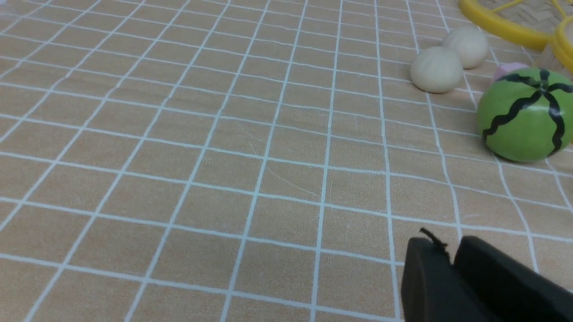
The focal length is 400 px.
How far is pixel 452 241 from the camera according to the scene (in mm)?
273

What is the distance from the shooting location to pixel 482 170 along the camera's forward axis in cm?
33.1

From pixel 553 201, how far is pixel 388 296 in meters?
0.171

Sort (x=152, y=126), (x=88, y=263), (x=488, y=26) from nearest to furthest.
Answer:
1. (x=88, y=263)
2. (x=152, y=126)
3. (x=488, y=26)

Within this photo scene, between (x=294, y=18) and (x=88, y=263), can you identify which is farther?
(x=294, y=18)

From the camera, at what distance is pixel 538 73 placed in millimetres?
311

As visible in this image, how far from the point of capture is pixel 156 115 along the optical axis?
0.339m

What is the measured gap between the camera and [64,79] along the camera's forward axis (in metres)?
0.362

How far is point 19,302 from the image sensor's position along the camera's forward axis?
213 mm

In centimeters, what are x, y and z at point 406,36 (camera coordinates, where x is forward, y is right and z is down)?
(50.7, 14.7, -16.1)

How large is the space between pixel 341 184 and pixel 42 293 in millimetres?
198

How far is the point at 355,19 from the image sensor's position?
1.736 ft

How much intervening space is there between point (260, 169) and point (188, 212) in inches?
2.54

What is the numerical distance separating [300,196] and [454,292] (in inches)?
7.91

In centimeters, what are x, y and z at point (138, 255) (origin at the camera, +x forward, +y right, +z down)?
(24.1, -8.9, 5.3)

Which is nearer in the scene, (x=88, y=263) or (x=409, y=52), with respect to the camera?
(x=88, y=263)

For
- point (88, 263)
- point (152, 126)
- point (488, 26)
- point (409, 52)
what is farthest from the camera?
point (488, 26)

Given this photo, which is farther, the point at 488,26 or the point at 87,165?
the point at 488,26

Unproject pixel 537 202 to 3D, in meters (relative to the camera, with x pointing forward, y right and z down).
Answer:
(0.310, 0.190, 0.028)

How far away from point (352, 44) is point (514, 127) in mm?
220

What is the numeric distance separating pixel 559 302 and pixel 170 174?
252 millimetres

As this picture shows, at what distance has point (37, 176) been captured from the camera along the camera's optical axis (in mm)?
277

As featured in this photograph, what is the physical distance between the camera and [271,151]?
0.321 metres
